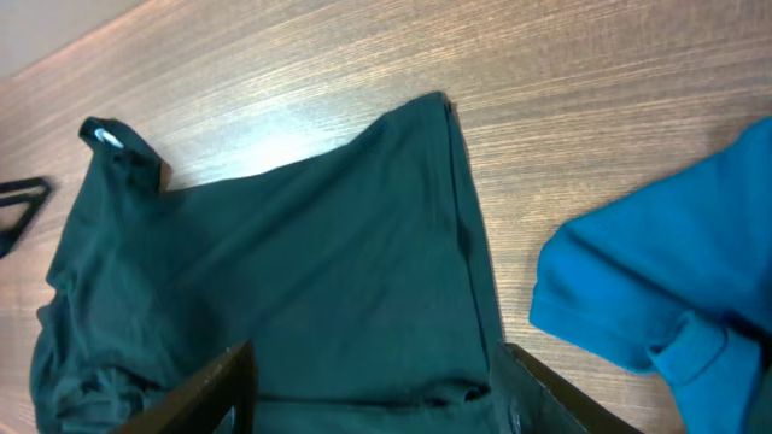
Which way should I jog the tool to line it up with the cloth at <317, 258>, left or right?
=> left
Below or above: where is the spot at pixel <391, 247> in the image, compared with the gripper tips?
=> above
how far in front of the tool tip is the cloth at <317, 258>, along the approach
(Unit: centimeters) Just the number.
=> 23.0
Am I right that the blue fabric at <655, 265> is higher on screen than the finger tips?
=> yes
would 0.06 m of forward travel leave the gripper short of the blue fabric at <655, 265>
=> yes
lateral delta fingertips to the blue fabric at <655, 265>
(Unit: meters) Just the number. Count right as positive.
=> 0.164
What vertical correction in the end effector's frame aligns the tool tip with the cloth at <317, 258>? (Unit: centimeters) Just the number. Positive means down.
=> 10.9
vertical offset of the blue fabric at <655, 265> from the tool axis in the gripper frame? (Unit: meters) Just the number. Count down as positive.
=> 0.054
